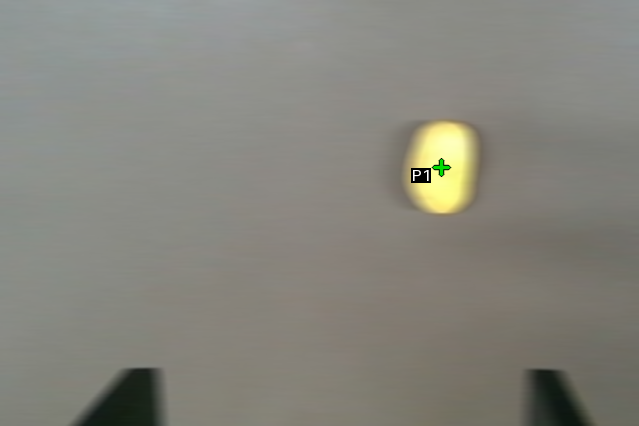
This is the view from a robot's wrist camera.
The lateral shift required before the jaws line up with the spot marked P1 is 0.061 meters to the right.
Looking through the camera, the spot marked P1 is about 0.563 meters away.
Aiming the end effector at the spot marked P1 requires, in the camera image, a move up.
